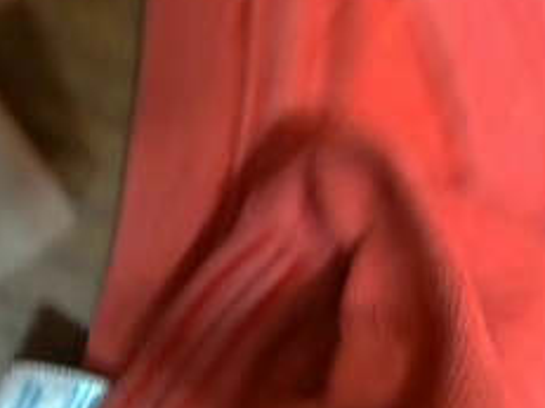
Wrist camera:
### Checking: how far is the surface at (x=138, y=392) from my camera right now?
Approximately 11.5 centimeters.

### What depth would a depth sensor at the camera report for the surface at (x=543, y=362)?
11.8 centimeters from the camera.

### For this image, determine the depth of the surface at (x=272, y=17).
10.6 centimeters.

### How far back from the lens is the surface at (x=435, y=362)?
That's 11.1 centimeters.

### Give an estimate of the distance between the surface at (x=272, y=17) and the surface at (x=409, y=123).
The distance is about 2.5 centimeters.

